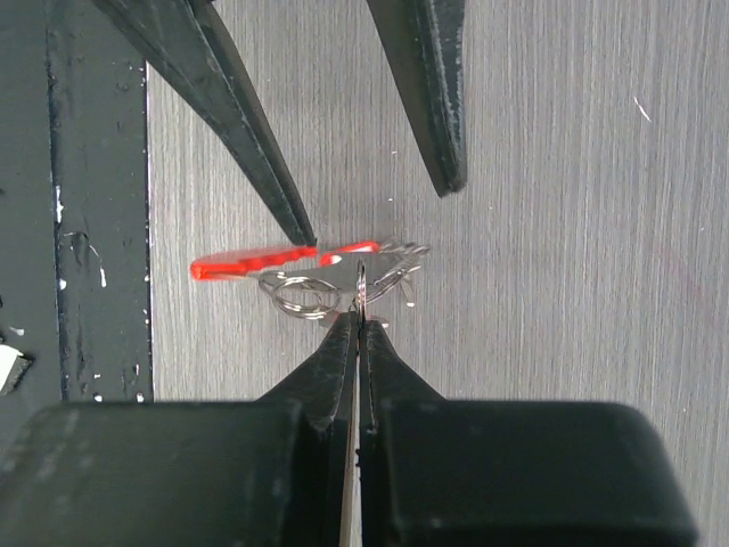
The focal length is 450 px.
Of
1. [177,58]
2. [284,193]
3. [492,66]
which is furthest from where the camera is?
[492,66]

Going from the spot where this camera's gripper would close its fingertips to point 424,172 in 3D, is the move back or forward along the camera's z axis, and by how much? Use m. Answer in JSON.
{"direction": "forward", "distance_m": 0.183}

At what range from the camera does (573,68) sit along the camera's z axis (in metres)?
0.338

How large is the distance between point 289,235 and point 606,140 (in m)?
0.323

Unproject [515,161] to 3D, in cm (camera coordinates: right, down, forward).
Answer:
(11.4, -8.5, 34.0)

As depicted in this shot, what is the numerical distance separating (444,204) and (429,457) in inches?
12.45

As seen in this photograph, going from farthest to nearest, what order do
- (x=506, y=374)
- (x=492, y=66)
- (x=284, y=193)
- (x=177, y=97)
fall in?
1. (x=506, y=374)
2. (x=492, y=66)
3. (x=177, y=97)
4. (x=284, y=193)

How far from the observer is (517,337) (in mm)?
354

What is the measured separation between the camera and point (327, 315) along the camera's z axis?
1.094 feet

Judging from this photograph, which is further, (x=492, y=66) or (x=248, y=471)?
(x=492, y=66)

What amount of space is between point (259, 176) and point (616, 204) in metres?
0.336

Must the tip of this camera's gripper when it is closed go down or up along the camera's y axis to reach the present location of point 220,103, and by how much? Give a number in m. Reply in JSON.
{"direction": "up", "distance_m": 0.054}

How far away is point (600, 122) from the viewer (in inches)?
13.59

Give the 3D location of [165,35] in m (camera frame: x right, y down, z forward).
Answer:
(-0.038, -0.045, 0.085)

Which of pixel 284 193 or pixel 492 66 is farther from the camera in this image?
pixel 492 66

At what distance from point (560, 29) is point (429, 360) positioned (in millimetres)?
271

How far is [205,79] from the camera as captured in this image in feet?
0.298

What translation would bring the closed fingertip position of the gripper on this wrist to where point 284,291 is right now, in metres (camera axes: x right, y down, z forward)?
(-0.058, -0.005, 0.180)

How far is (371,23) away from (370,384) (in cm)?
30.5

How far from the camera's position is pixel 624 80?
0.344 metres

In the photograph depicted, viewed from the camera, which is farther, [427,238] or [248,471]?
[427,238]

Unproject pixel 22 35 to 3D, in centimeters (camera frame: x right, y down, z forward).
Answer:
(-22.4, -15.4, 28.8)

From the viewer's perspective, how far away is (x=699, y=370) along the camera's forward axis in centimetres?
37.7

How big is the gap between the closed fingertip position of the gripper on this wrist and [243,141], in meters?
0.073

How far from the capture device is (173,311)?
1.049 feet

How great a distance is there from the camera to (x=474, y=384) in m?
0.353
